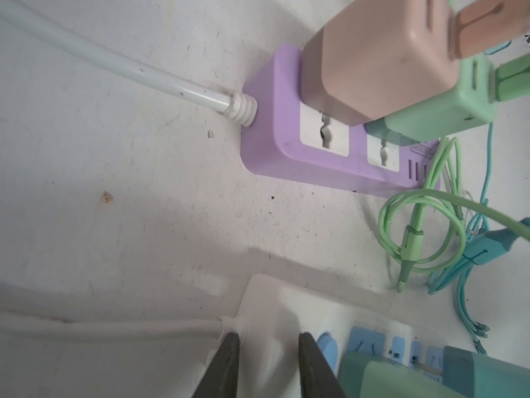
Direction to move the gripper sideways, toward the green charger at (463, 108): right.
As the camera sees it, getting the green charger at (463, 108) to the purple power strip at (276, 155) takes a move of 7.9cm left, 1.9cm down and 0.4cm forward.
